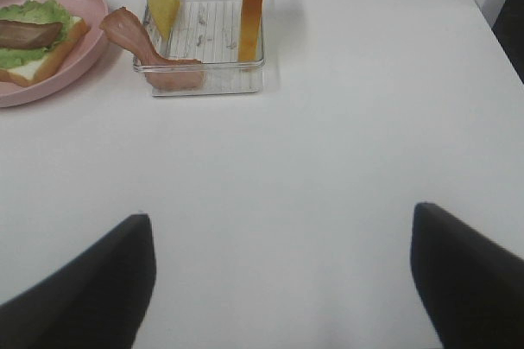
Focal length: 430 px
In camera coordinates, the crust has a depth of 47.6 centimeters.
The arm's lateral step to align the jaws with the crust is 23.7 centimeters left.
